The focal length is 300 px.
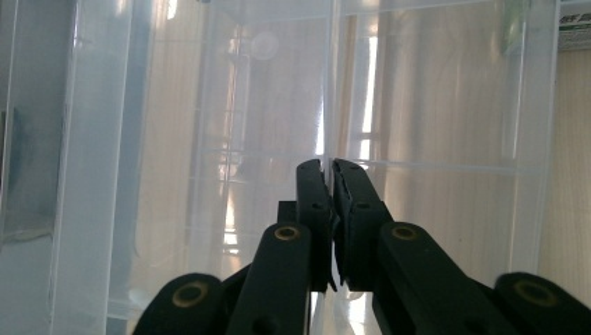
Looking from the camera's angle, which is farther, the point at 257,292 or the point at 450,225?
the point at 450,225

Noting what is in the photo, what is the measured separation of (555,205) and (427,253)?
23.6 centimetres

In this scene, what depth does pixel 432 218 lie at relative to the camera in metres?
0.249

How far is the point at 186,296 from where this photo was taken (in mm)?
56

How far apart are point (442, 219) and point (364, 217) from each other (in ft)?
0.659

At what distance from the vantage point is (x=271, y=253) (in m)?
0.066

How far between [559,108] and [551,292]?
0.792 ft

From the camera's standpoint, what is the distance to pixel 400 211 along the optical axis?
0.253 metres

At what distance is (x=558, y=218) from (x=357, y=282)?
9.22 inches

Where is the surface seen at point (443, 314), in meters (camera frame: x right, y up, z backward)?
(0.024, -0.024, -0.049)

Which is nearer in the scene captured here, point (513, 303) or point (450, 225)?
point (513, 303)

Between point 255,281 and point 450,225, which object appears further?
point 450,225

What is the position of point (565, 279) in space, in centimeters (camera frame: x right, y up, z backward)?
(20.3, -8.5, -22.5)

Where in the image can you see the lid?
(432, 105)

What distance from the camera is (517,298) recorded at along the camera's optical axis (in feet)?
0.180

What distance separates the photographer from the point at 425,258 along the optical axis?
0.062 metres

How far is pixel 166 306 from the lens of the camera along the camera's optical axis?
53mm

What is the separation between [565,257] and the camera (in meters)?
0.225
